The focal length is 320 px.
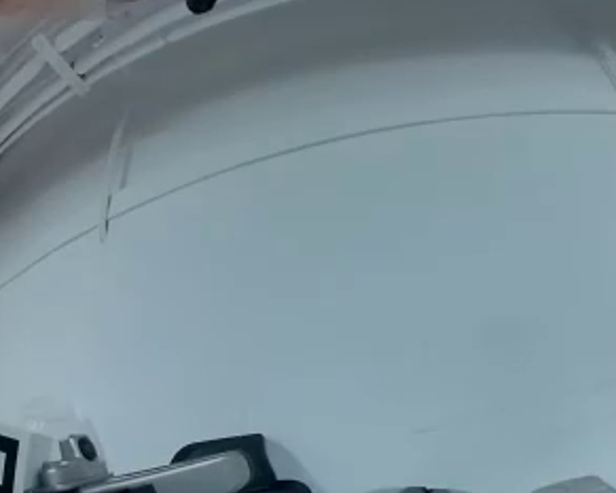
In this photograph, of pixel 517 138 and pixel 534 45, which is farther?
pixel 534 45

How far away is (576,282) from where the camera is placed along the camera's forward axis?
2.493ft

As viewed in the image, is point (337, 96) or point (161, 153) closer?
point (337, 96)

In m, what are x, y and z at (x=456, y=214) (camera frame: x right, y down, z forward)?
(0.475, -0.124, 1.002)

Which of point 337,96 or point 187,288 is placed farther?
point 337,96

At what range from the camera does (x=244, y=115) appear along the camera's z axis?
1.554 meters

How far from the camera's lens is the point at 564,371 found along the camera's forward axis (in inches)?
26.21

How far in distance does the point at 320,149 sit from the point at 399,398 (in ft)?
3.166

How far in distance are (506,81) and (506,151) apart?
1.397 ft

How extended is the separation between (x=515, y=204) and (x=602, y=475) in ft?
3.084

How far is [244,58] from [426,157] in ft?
4.073

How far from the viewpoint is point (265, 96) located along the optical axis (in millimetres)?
1572

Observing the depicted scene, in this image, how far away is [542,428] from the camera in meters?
0.623

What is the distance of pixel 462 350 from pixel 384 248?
0.415 meters

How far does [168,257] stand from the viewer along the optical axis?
1353mm

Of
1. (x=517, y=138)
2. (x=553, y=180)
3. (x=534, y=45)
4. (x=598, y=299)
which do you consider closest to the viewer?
(x=598, y=299)

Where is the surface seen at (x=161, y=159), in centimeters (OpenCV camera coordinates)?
(-70.3, -42.2, 163.1)

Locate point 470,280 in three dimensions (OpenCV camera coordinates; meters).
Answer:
(0.489, 0.088, 0.892)

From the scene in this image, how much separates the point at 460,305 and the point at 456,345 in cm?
12.7

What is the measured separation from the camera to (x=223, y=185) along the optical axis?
1.399m

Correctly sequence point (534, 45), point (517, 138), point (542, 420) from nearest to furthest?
1. point (542, 420)
2. point (517, 138)
3. point (534, 45)

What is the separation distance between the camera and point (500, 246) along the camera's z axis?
0.902 metres

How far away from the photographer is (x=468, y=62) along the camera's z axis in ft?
4.320
